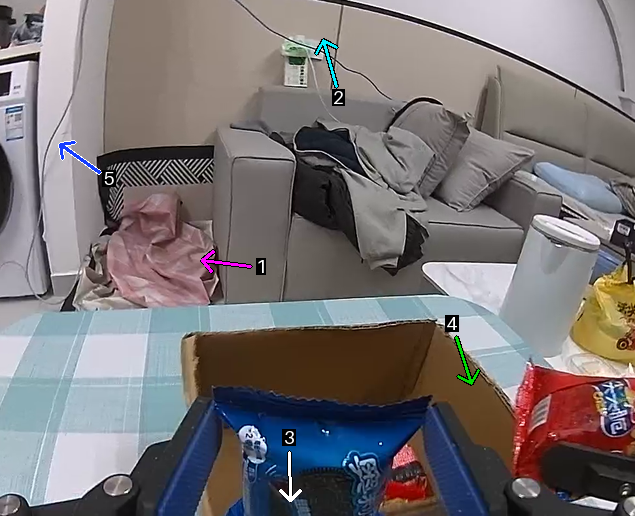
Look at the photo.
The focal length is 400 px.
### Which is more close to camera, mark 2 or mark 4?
mark 4

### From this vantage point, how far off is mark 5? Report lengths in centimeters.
approx. 145.1 cm

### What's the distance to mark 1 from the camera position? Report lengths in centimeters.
approx. 202.9 cm

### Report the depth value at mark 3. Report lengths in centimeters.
approx. 10.7 cm

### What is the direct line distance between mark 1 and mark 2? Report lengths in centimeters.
approx. 154.7 cm

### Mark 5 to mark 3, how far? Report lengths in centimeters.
approx. 184.1 cm

